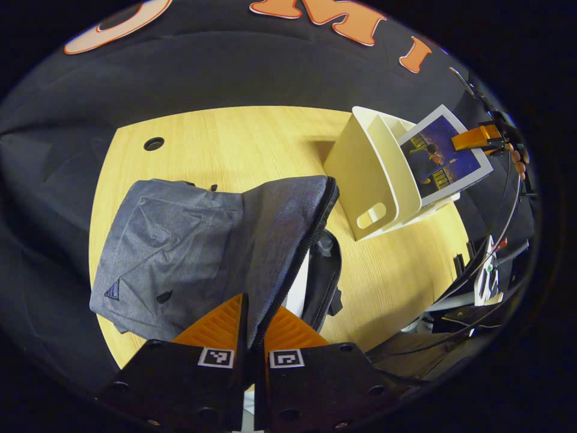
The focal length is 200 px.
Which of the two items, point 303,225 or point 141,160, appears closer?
point 303,225

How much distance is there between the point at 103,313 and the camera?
0.151 metres

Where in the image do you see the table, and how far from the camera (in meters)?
(226, 144), 0.397 meters

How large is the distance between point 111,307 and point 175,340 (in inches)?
9.60

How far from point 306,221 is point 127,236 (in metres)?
0.287

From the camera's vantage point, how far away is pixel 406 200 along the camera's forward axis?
0.321m

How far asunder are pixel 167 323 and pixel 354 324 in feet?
1.057

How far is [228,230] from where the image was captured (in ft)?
0.929

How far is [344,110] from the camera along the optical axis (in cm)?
60.1

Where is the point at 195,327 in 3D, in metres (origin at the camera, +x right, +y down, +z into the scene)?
(-0.049, 0.073, 0.082)

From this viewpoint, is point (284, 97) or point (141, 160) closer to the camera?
point (141, 160)

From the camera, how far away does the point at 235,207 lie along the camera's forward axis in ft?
0.999

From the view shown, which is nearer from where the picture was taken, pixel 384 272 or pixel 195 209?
pixel 195 209

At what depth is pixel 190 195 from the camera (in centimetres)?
29.0

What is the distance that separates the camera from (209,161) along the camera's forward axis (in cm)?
36.2

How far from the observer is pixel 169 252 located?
0.785ft

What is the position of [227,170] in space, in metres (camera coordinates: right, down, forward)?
(-0.121, -0.108, 0.362)

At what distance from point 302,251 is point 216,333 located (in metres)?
0.073
